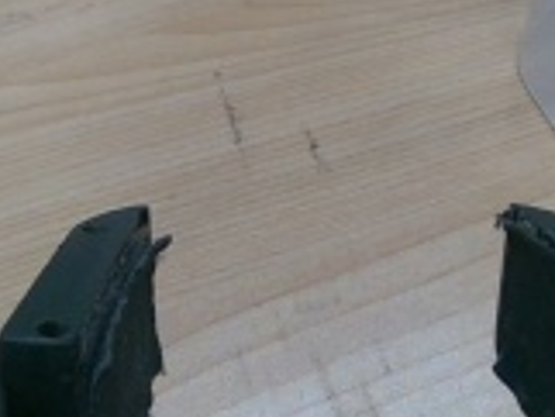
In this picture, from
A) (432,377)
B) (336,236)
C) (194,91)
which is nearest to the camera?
(432,377)

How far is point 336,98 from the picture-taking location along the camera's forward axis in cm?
23.7

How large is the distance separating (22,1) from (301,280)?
14.9cm

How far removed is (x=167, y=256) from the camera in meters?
0.214

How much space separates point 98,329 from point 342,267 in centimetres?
13.7

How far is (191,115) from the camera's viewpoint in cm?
23.7

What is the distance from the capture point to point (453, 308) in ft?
0.659

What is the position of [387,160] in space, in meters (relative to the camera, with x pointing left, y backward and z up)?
(-0.033, -0.224, 0.014)

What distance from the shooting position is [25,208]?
0.739 feet

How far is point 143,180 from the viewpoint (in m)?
0.227

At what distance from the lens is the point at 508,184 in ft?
0.714

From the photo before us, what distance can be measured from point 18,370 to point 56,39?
20.7cm

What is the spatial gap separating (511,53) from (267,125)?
3.20 inches

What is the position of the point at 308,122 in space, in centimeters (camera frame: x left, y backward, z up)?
(-0.9, -23.3, 2.7)

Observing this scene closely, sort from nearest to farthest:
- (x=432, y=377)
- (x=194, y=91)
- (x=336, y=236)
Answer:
(x=432, y=377) → (x=336, y=236) → (x=194, y=91)

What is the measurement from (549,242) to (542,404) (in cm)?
2.0

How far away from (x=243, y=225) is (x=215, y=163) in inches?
0.92

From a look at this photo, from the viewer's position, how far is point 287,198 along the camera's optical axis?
221 mm

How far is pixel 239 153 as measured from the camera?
22.9cm

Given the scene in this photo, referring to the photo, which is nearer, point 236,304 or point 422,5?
point 236,304

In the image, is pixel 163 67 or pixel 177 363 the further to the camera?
pixel 163 67

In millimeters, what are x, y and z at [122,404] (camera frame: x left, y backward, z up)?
(18, -83, -22)

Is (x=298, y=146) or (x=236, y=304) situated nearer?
(x=236, y=304)
